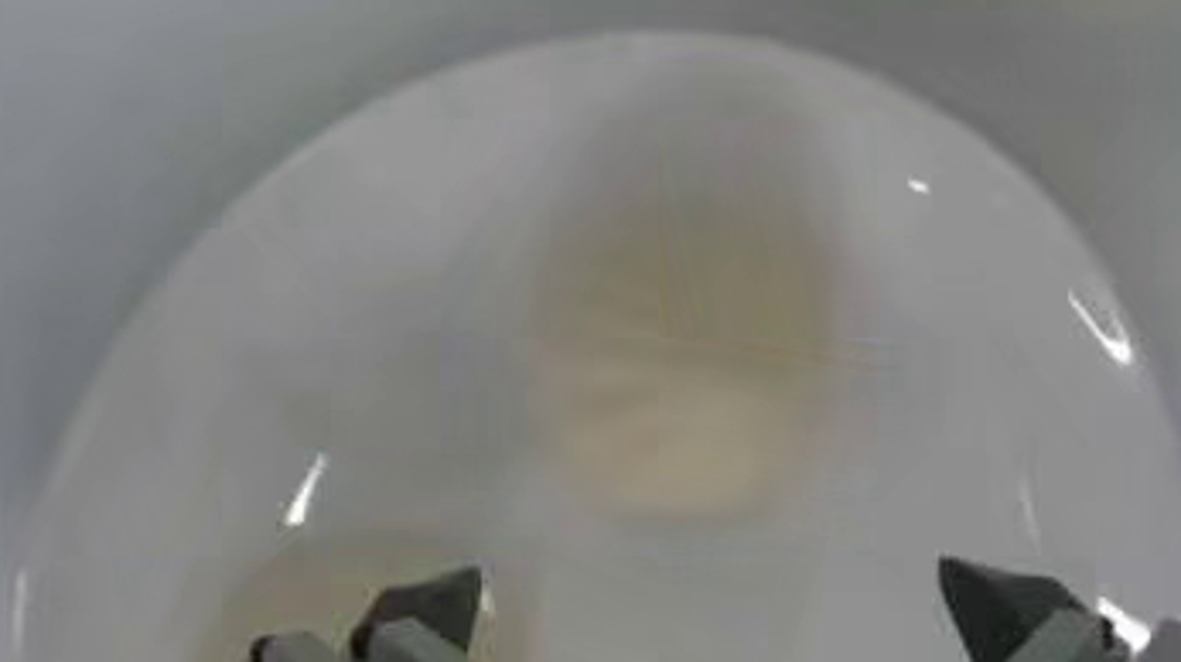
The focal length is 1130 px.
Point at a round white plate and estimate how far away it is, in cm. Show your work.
Location: (646, 329)
Endpoints: (26, 625), (1082, 245)
Size in pixels = sqrt((1082 - 26)^2 + (625 - 245)^2) = 1122 px
Actual size: about 28.7 cm
Distance from the camera = focal length * actual size / size in pixels = 1130 * 28.7 / 1122 = 28.9 cm
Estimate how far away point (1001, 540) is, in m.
0.335
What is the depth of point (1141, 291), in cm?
35.5
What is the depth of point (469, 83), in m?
0.268
